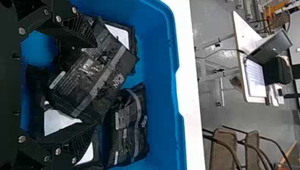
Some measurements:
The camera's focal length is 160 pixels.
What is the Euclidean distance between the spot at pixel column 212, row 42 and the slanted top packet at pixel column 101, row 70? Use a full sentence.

Measured point to point, the spot at pixel column 212, row 42 and the slanted top packet at pixel column 101, row 70 are 116.8 cm apart.

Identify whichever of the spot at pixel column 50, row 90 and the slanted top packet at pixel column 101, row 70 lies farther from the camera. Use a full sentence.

Seen from the camera, of the spot at pixel column 50, row 90 and the slanted top packet at pixel column 101, row 70 the further one is the slanted top packet at pixel column 101, row 70.

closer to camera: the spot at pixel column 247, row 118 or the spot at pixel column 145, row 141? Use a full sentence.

Of the spot at pixel column 145, row 141 and the spot at pixel column 247, row 118, the one nearer the lens is the spot at pixel column 145, row 141.

